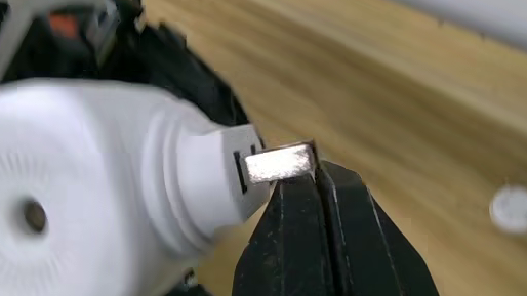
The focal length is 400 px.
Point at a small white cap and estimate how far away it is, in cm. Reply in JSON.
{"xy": [516, 205], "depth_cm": 26.5}
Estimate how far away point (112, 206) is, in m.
0.074
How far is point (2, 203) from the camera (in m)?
0.082
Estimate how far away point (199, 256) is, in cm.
9.0
